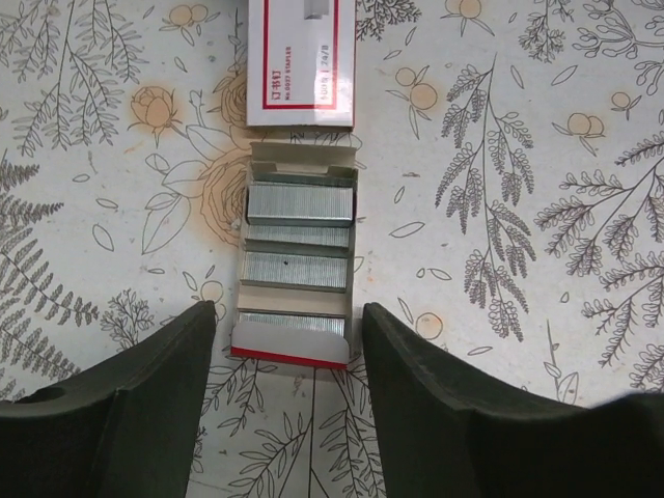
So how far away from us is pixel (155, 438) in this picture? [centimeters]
8.3 cm
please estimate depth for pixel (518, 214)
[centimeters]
16.8 cm
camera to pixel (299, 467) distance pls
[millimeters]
141 mm
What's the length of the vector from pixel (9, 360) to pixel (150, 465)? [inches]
3.9 in
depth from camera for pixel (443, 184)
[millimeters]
169 mm
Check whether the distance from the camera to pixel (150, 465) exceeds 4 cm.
yes
